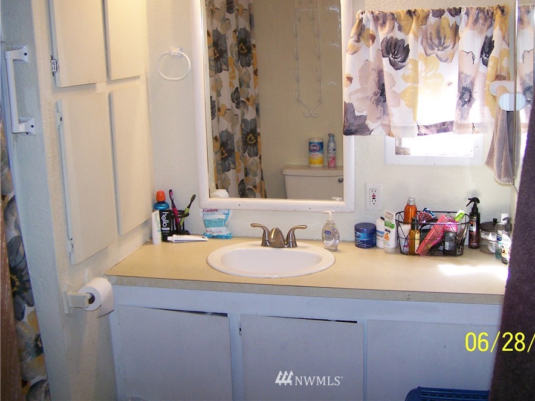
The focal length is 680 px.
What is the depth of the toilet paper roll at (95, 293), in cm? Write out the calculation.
Edges: (99, 276), (99, 316)
Real size across the view ≈ 13.9 cm
Size in pixels = 316 - 276 = 40 px
Depth = focal length · real size / size in pixels = 680 · 13.9 / 40 = 236.3 cm
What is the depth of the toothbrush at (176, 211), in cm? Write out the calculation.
Edges: (170, 189), (179, 233)
Real size across the view ≈ 19.6 cm
Size in pixels = √((179 - 170)² + (233 - 189)²) = 45 px
Depth = focal length · real size / size in pixels = 680 · 19.6 / 45 = 296.2 cm
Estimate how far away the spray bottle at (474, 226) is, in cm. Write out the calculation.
Edges: (472, 197), (474, 249)
Real size across the view ≈ 21.0 cm
Size in pixels = √((474 - 472)² + (249 - 197)²) = 52 px
Depth = focal length · real size / size in pixels = 680 · 21.0 / 52 = 274.6 cm
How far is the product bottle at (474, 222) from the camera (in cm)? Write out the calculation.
Edges: (472, 197), (474, 249)
Real size across the view ≈ 21.0 cm
Size in pixels = √((474 - 472)² + (249 - 197)²) = 52 px
Depth = focal length · real size / size in pixels = 680 · 21.0 / 52 = 274.6 cm
